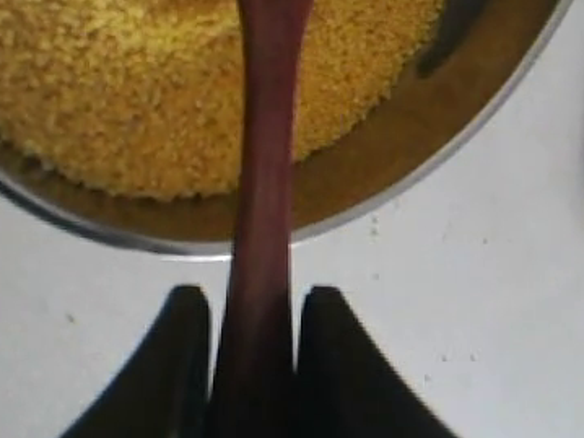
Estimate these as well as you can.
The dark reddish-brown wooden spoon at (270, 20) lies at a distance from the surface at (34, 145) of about 0.044m.
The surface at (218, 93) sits 0.144m from the camera.
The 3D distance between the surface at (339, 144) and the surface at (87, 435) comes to 0.106m.
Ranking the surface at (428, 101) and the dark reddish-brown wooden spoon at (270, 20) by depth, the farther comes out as the surface at (428, 101).
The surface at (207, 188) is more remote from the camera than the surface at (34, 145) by 0.020m.
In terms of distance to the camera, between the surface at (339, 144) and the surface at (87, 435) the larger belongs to the surface at (339, 144).
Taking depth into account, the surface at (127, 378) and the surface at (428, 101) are 0.106m apart.
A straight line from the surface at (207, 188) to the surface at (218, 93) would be 0.018m long.
